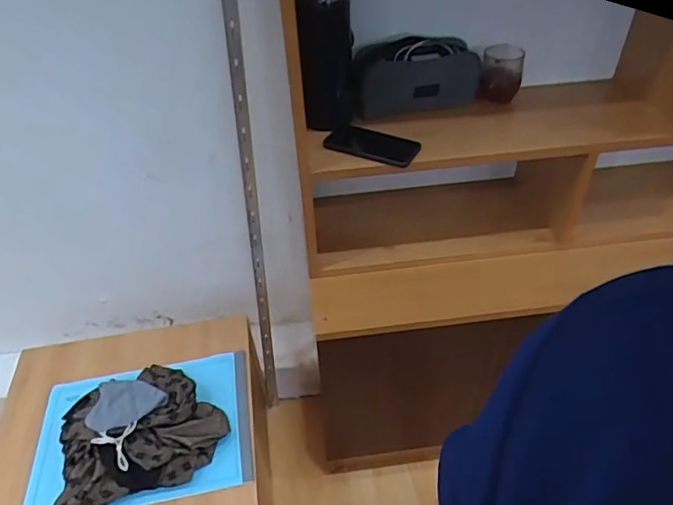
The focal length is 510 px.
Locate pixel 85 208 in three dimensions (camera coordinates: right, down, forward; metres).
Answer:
(-0.570, -0.101, 1.169)

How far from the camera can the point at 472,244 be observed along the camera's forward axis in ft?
3.522

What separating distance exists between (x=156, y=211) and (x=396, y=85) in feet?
1.930

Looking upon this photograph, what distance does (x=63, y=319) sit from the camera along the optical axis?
4.510ft

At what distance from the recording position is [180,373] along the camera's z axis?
1.082 m

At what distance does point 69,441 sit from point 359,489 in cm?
70.9

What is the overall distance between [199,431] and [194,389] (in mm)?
87

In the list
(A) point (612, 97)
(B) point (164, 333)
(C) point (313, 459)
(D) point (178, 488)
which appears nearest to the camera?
(D) point (178, 488)

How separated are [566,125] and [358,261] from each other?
1.583ft

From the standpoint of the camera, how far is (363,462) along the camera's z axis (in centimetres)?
135.7

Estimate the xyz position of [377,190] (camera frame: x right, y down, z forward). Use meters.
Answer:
(0.097, -0.149, 1.232)

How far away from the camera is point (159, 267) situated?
4.225 ft

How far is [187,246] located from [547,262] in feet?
2.694

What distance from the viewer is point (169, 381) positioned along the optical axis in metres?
1.070

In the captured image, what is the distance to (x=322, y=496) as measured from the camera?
1.276 metres

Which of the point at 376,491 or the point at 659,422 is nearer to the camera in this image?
the point at 659,422

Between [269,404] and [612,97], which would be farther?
[269,404]

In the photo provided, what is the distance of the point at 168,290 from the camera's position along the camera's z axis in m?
1.351

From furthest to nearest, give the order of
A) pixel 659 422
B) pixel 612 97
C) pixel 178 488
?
pixel 612 97 → pixel 178 488 → pixel 659 422

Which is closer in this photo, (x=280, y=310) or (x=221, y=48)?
(x=221, y=48)

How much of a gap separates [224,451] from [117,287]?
1.881ft

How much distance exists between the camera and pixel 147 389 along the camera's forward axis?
3.286 ft

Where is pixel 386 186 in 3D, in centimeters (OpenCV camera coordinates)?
(11.8, -15.7, 122.9)
